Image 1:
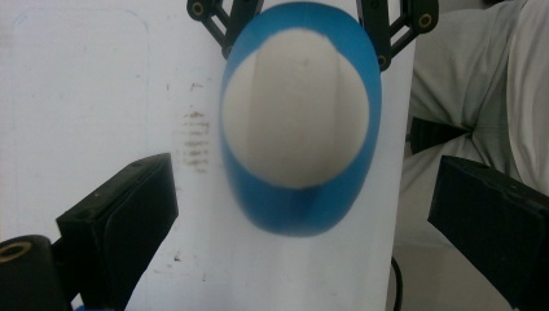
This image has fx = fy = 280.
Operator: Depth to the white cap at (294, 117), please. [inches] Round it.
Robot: 2
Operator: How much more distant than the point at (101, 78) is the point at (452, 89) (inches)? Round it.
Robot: 3
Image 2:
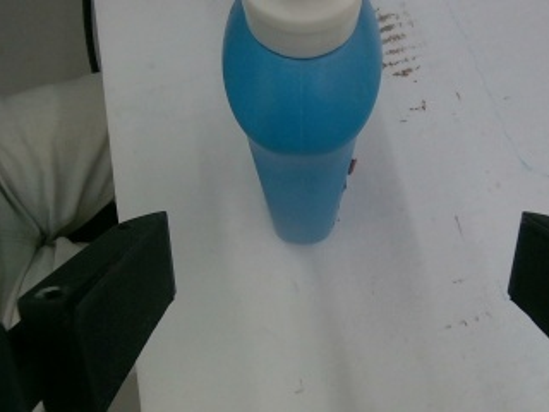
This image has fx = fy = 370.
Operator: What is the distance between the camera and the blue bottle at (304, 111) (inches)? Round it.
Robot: 4
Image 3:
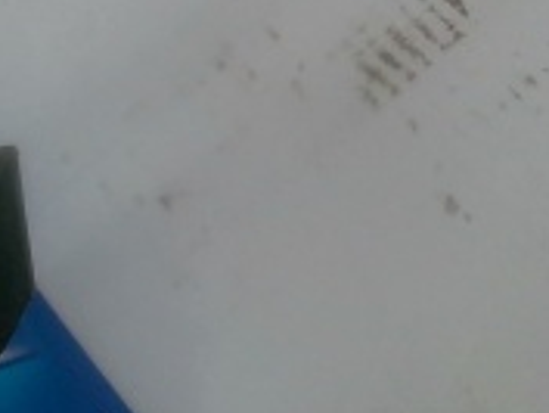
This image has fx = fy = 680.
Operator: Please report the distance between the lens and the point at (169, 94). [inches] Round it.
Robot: 14
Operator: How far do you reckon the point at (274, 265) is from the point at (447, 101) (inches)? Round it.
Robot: 5
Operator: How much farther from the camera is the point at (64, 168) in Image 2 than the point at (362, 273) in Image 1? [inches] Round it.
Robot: 5
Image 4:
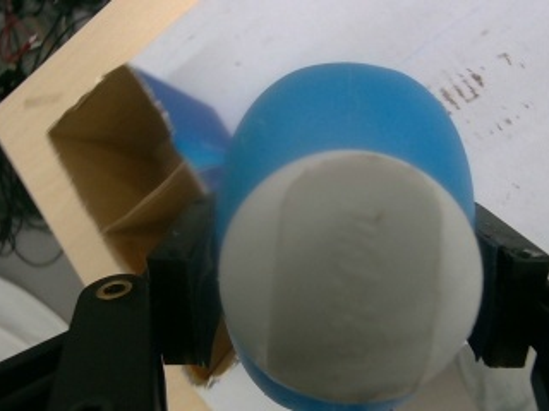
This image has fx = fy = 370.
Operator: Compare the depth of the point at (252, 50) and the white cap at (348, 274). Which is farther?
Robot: point at (252, 50)
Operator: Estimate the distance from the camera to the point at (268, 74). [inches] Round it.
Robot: 17
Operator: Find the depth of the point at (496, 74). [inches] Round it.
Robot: 15
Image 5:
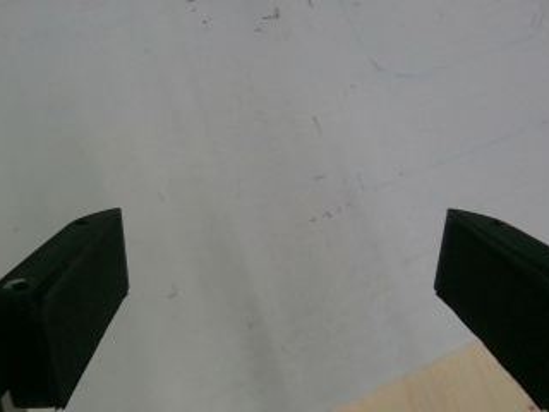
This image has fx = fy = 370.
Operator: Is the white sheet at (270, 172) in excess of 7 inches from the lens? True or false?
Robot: True.
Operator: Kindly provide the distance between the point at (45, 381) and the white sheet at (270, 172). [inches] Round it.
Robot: 8
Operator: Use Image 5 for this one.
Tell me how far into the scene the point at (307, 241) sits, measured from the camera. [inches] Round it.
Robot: 10
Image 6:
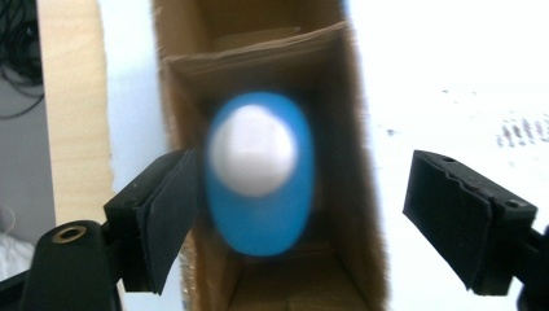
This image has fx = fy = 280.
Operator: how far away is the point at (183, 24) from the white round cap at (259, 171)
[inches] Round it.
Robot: 5
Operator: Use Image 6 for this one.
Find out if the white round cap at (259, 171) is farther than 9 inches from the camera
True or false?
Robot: False.
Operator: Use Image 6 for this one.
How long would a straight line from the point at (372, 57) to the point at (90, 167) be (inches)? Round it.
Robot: 13
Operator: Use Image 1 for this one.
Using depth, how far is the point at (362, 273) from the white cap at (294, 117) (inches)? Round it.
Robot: 13
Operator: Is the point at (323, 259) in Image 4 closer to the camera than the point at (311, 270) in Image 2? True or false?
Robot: True.
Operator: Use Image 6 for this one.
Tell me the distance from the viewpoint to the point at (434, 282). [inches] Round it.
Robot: 11
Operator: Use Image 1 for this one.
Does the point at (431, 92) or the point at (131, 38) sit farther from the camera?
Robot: point at (431, 92)
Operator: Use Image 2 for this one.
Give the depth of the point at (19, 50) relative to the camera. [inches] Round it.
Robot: 46
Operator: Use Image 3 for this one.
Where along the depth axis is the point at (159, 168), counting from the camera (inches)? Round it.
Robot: 14
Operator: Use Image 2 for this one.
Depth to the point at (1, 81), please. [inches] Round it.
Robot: 45
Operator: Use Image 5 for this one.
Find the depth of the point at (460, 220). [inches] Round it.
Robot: 4
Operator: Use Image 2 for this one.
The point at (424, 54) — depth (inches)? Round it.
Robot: 12
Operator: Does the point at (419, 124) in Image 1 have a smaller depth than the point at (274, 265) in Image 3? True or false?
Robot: False.
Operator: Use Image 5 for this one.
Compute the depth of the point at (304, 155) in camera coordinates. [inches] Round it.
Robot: 11
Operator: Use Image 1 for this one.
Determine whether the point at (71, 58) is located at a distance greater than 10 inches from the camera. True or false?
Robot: True.
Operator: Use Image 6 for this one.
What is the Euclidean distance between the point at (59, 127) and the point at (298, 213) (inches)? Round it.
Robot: 13
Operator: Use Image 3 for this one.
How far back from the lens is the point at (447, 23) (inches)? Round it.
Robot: 13
